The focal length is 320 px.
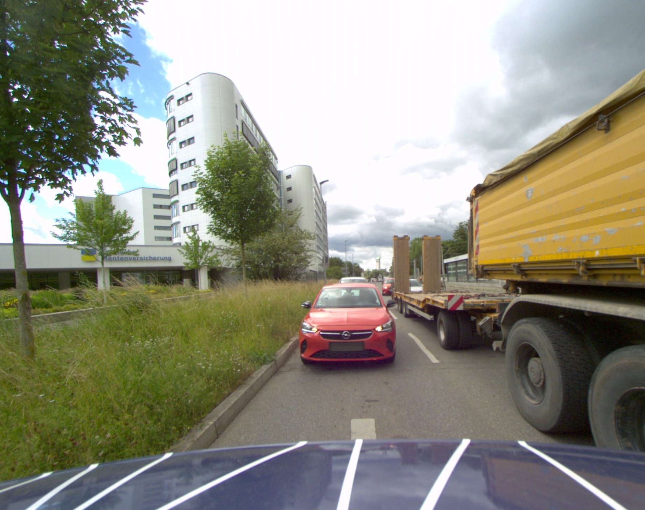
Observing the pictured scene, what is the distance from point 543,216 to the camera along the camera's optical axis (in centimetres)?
243

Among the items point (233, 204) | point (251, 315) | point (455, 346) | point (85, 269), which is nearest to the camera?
point (455, 346)

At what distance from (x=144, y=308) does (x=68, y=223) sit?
47.9 ft

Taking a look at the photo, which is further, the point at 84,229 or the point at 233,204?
the point at 84,229

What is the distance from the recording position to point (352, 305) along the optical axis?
326 inches

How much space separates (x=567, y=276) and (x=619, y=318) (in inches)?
21.2

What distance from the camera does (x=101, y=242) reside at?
707 inches

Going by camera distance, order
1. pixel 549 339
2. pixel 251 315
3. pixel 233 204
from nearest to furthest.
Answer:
pixel 549 339, pixel 251 315, pixel 233 204

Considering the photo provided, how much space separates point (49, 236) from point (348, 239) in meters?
44.2

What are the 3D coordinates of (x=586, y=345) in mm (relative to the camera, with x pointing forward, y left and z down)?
(2510, -2361, 794)

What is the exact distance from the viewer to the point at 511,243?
2.97m

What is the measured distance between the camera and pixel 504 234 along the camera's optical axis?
123 inches

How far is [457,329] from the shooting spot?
5.82m

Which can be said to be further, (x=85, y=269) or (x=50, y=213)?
(x=85, y=269)

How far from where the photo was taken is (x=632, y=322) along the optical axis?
205cm

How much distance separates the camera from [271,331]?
24.7 feet

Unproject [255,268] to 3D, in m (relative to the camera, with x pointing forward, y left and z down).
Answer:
(21.20, 4.20, 0.90)

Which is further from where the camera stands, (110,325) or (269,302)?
(269,302)

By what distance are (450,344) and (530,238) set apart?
3775 mm

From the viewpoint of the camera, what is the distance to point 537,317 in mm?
2579

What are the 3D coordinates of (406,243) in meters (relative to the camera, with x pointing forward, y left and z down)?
(14.91, -4.08, -0.53)

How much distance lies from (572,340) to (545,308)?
0.87 meters

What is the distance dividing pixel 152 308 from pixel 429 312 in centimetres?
673
